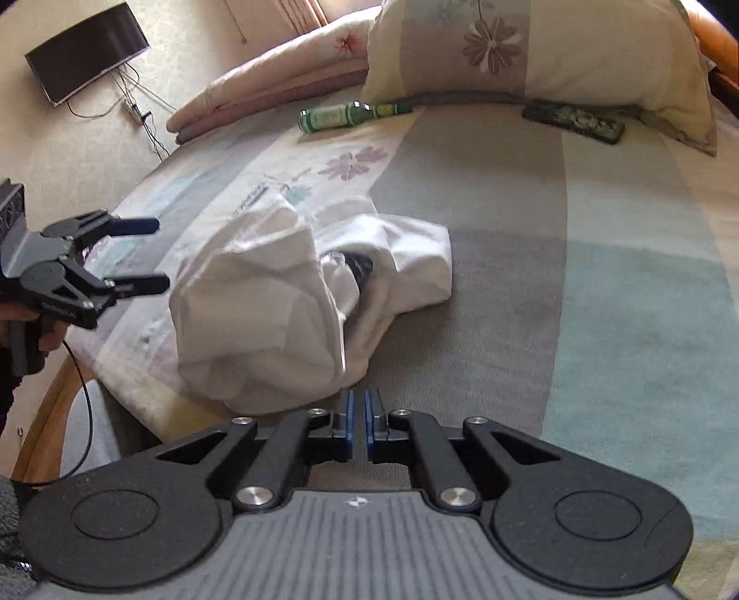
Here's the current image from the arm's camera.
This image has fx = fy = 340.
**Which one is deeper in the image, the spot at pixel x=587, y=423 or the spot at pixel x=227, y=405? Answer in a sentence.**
The spot at pixel x=227, y=405 is deeper.

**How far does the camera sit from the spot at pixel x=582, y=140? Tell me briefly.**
0.350 meters, roughly.

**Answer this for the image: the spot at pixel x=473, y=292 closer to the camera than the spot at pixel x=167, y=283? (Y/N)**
N

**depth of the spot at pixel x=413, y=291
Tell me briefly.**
0.269 meters, roughly.

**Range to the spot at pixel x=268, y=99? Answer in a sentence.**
The depth is 0.953 meters.

